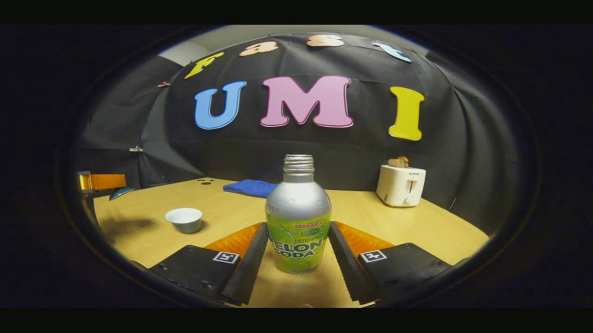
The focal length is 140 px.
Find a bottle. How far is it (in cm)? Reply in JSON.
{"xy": [297, 202], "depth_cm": 11.2}
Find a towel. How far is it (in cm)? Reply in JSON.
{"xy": [258, 188], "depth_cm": 55.0}
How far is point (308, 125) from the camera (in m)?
0.533
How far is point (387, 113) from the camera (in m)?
0.436
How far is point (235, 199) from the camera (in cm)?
45.8
